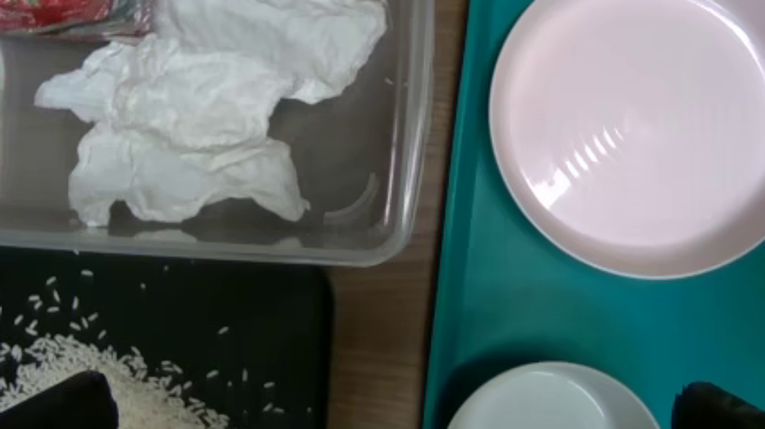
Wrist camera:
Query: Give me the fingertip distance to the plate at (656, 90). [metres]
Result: approx. 0.313 metres
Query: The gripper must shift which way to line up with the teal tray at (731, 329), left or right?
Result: right
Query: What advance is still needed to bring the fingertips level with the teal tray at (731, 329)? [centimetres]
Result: approx. 20.7 centimetres
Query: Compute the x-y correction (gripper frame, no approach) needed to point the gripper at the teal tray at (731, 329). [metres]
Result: 0.200 metres to the right / 0.150 metres down
